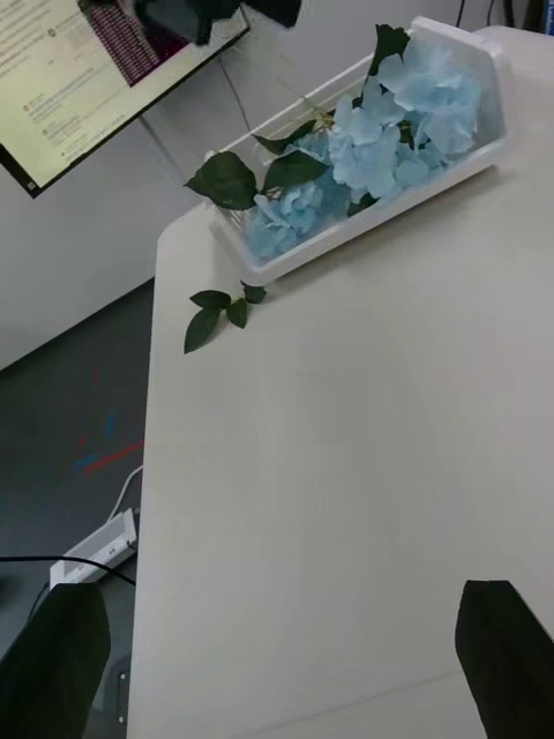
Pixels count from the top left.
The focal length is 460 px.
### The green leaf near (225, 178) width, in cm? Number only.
8.0

